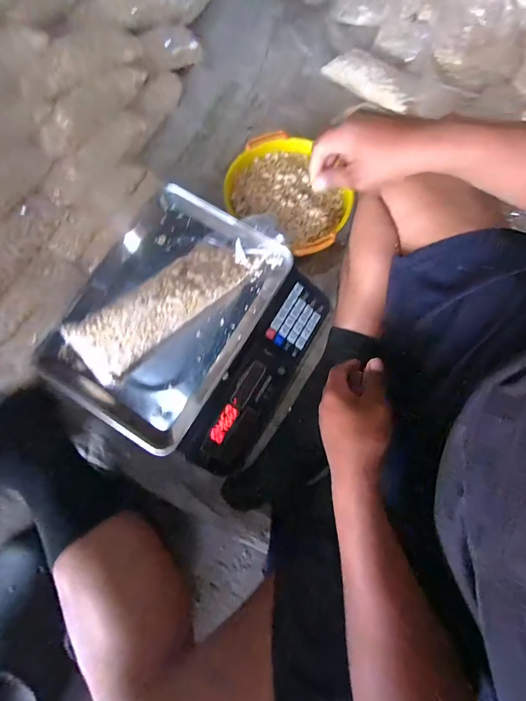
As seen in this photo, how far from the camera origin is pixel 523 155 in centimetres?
31.1

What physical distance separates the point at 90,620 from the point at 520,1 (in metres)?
1.181

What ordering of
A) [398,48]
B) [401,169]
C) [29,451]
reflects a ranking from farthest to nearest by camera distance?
[398,48] > [29,451] > [401,169]

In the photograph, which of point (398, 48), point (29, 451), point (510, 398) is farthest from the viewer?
point (398, 48)

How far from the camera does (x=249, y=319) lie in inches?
18.57

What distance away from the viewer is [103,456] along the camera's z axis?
516mm

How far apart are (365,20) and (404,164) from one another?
63.0 cm

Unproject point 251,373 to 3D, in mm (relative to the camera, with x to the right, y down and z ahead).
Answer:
(-17, 34, 486)

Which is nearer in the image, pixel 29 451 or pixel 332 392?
pixel 332 392

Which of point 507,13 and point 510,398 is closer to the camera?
point 510,398

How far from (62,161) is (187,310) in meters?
0.365

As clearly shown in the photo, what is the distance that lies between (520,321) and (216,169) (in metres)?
0.592

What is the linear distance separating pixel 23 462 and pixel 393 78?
0.916 m

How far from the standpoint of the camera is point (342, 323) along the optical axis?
51.1cm

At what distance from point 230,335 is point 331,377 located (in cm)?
15.4

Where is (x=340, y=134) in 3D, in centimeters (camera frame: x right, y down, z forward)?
(8.7, -24.3, 35.1)

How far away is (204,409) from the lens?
45.7 centimetres

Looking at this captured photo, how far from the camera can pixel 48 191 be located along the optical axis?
52.2 cm

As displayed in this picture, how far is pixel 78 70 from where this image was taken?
497 millimetres

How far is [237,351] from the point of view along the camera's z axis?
47.0cm

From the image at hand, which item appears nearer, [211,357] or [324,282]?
[211,357]

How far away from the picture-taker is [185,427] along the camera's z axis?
43.8cm

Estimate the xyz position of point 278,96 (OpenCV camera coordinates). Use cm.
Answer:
(3.2, -52.9, 64.4)
